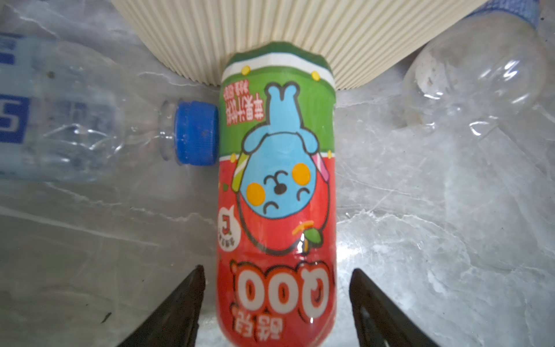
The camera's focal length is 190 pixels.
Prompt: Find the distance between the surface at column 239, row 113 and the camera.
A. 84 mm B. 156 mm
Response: A.

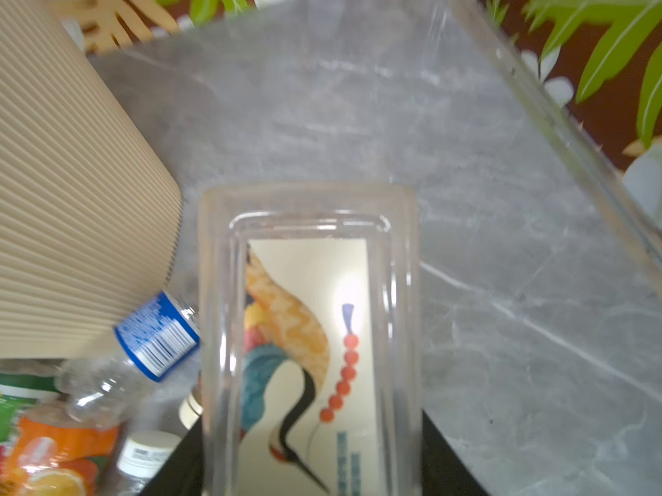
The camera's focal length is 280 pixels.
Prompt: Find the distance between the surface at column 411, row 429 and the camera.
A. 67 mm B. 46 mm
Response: A.

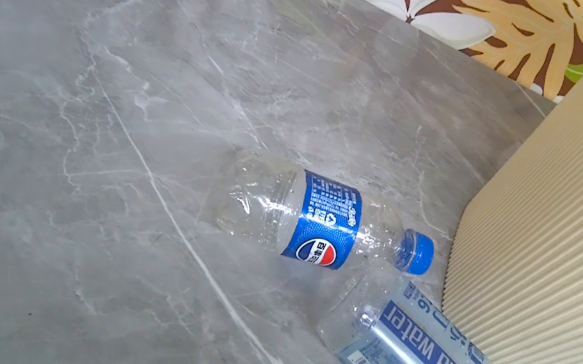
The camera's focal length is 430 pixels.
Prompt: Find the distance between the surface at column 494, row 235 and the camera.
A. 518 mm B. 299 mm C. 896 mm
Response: B.

